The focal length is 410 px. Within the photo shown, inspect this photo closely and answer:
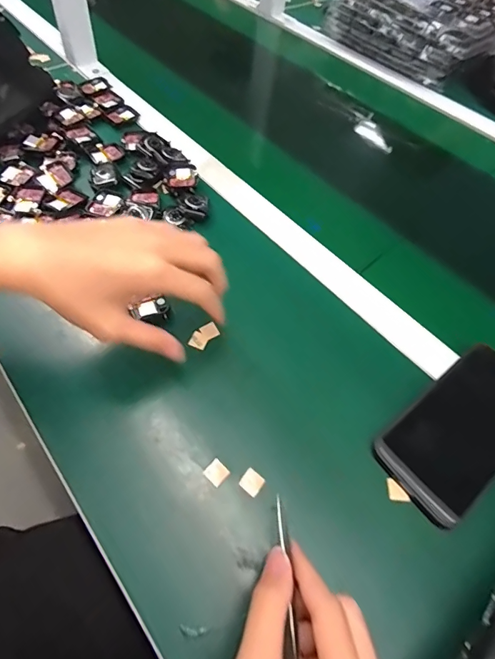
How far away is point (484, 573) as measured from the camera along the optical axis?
1.068ft

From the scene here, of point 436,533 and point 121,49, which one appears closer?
point 436,533

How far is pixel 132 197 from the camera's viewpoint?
18.73 inches

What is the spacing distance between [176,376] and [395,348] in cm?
22.9

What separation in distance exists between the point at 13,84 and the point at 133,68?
25.7cm

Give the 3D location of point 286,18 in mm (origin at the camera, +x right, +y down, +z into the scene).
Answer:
(83, -662, 791)

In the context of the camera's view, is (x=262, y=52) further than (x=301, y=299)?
Yes

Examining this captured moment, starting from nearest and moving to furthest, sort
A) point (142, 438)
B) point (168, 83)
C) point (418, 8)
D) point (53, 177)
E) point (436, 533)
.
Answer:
1. point (436, 533)
2. point (142, 438)
3. point (53, 177)
4. point (418, 8)
5. point (168, 83)

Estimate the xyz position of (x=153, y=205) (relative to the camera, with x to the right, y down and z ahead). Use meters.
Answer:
(-0.111, -0.150, 0.474)

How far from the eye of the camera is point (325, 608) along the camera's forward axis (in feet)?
0.863

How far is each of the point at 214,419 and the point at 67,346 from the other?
335mm

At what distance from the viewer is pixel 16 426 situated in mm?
1064

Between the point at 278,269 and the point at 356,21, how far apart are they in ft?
1.928

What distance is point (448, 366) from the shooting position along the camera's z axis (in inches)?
15.49

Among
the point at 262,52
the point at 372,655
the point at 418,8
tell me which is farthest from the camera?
the point at 262,52

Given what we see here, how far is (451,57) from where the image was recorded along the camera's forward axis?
0.655 m

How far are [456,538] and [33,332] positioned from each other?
0.592 m

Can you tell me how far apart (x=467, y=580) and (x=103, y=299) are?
1.075 feet

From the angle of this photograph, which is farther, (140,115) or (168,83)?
(168,83)

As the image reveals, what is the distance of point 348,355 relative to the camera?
0.431 metres

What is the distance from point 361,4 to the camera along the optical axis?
0.679 m

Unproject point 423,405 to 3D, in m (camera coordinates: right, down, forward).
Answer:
(0.151, 0.061, 0.371)

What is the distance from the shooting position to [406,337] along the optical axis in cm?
41.6
